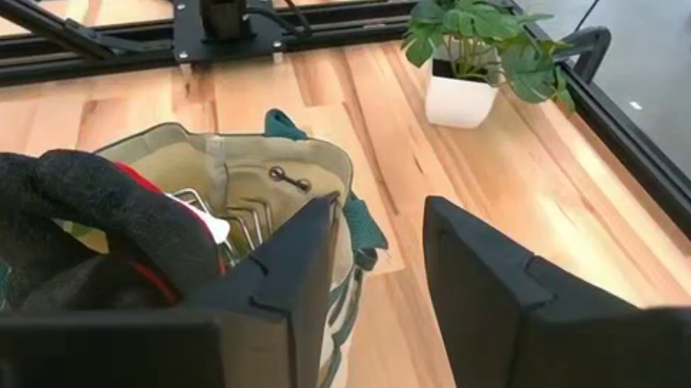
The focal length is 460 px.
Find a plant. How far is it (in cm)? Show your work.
Position in the image: (461, 26)
Opposite edges: (411, 16), (554, 62)
Size in the image = sqrt((554 - 411)^2 + (62 - 16)^2) = 150 px
True size: about 13.5 cm
Depth = focal length * true size / size in the image = 460 * 13.5 / 150 = 41.4 cm
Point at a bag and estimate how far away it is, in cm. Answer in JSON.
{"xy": [251, 171], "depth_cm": 28.7}
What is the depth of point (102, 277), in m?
0.170
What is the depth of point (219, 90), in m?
0.512
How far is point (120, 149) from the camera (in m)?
0.259
